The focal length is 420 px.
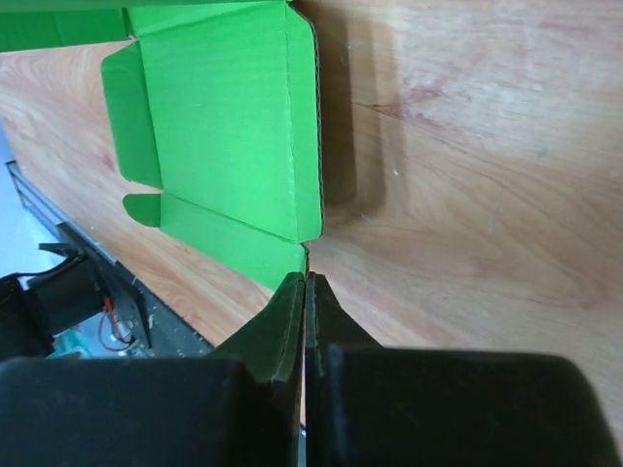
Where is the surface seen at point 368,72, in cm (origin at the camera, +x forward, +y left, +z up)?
(12.3, -1.7, 4.8)

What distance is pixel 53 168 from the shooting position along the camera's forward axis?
0.434 meters

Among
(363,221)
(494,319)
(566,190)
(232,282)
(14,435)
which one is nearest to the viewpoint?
(14,435)

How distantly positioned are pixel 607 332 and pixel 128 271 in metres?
0.371

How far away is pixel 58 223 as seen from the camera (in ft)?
1.684

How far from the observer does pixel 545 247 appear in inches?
4.25

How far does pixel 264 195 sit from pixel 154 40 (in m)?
0.096

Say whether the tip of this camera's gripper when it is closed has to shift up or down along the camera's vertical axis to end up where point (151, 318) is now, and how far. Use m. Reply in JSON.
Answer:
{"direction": "down", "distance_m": 0.062}

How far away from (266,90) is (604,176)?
0.352ft

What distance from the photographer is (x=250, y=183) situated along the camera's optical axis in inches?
6.84

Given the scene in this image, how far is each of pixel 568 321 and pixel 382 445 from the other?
104mm

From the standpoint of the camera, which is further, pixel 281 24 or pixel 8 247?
pixel 8 247

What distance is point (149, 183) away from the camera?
23.2cm

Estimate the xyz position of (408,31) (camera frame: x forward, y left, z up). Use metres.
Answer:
(0.110, -0.026, 0.053)

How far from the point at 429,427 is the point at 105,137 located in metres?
0.314

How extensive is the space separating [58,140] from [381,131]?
0.359m

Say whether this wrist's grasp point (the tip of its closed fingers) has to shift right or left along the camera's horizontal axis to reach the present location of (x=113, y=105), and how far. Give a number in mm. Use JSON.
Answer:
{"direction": "left", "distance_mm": 96}

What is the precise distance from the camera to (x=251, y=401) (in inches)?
1.70

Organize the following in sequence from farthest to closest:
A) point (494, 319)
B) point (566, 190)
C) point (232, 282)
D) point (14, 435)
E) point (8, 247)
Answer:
point (8, 247)
point (232, 282)
point (494, 319)
point (566, 190)
point (14, 435)

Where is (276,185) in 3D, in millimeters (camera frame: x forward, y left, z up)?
(162, 13, 19)

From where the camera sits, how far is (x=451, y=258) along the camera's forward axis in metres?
0.130

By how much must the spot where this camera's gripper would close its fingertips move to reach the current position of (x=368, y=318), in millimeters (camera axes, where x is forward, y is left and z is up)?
(21, -32, -17)

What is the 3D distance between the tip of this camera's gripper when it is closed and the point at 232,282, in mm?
102

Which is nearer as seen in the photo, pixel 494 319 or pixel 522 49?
pixel 522 49

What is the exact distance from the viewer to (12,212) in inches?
24.55

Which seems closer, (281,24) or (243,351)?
(243,351)

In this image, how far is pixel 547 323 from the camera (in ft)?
0.381
